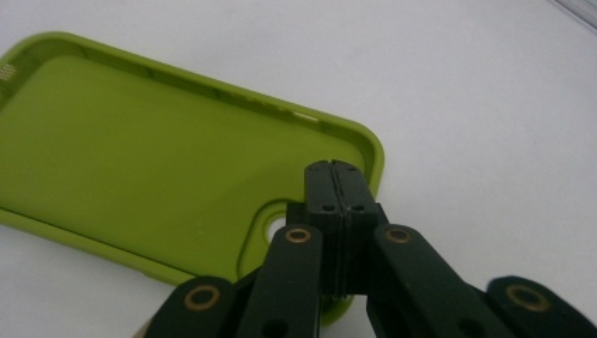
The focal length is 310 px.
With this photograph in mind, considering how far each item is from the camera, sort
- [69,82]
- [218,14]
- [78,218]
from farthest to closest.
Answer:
1. [218,14]
2. [69,82]
3. [78,218]

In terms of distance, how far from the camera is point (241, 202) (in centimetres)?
11.6

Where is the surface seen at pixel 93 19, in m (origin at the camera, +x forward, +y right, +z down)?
(0.147, -0.100, -0.073)

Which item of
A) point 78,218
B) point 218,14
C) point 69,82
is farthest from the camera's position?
point 218,14

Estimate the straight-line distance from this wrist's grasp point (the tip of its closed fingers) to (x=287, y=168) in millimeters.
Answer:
20

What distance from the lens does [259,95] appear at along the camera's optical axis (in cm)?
13.1

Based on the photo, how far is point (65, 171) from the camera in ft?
0.38

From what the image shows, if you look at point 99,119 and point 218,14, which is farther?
point 218,14

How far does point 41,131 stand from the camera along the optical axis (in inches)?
4.68

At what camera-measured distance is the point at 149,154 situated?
0.394ft

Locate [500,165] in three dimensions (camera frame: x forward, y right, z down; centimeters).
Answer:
(13.4, 8.9, -0.1)

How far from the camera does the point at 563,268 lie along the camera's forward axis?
0.12 metres

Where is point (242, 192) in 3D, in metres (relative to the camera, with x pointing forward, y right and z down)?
(0.118, -0.021, 0.009)

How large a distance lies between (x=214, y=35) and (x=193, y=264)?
108 millimetres

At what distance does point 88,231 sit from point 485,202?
154 mm

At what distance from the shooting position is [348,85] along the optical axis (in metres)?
0.14

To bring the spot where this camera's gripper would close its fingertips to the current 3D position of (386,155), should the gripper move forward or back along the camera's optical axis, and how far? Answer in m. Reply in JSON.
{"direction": "forward", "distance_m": 0.018}

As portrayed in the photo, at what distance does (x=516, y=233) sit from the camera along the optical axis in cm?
12.2

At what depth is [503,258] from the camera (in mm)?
117

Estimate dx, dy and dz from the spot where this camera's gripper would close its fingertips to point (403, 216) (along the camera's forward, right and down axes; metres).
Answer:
(0.008, 0.031, 0.012)

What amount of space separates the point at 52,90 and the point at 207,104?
0.210ft

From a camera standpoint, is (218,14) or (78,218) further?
(218,14)

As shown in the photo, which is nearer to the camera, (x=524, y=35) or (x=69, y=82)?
(x=69, y=82)

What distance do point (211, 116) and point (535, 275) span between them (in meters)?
0.14

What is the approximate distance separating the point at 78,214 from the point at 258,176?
66 millimetres

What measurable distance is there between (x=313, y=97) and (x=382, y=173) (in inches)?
1.82

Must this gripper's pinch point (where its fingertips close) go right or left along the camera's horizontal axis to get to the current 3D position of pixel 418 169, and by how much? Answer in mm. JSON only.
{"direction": "right", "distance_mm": 41}
